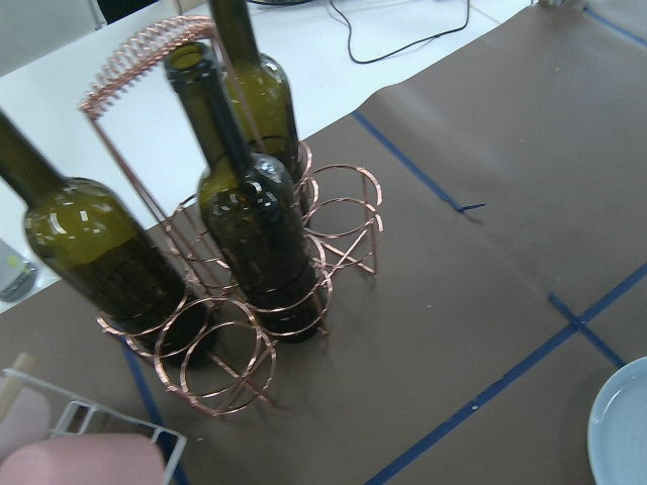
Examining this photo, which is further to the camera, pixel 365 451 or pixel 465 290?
pixel 465 290

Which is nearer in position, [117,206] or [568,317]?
[117,206]

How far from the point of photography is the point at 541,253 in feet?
1.72

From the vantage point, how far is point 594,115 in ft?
2.02

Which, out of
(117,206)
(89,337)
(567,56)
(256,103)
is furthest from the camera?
(567,56)

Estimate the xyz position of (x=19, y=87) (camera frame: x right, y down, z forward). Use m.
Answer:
(-0.563, -0.293, 0.866)

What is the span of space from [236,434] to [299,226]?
0.745ft

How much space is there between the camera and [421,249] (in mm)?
544

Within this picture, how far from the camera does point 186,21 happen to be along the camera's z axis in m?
0.27

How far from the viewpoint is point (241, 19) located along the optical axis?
0.37m

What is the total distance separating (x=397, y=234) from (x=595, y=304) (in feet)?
0.72

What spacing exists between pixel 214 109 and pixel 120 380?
35.5 centimetres

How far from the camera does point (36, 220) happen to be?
0.33m

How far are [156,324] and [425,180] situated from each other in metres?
0.36

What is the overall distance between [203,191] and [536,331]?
0.36 meters

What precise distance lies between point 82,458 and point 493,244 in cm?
44.4

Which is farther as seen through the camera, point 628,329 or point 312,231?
point 312,231

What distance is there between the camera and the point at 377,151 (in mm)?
629

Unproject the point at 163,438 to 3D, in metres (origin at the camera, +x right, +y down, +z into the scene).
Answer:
(-0.158, 0.190, 0.463)

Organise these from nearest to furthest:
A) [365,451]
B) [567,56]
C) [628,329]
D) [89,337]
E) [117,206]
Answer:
1. [117,206]
2. [365,451]
3. [628,329]
4. [89,337]
5. [567,56]

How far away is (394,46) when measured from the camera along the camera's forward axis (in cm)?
78.6

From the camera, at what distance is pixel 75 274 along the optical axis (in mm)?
353

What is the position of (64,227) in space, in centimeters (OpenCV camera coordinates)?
(-18.3, -1.2, 33.0)
